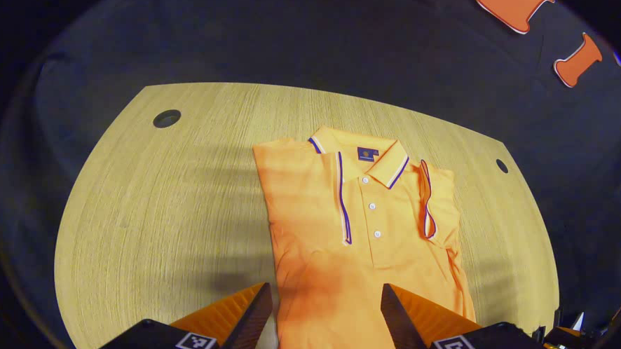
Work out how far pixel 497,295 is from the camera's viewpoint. about 23.9 cm
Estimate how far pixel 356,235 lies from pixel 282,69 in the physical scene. about 40.4 cm
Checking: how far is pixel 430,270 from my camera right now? about 25.8 cm
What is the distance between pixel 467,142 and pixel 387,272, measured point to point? about 50.8 cm
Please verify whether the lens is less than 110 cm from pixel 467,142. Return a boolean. true
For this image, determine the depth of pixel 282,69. about 43.7 cm
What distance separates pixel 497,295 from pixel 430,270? about 18.9 cm
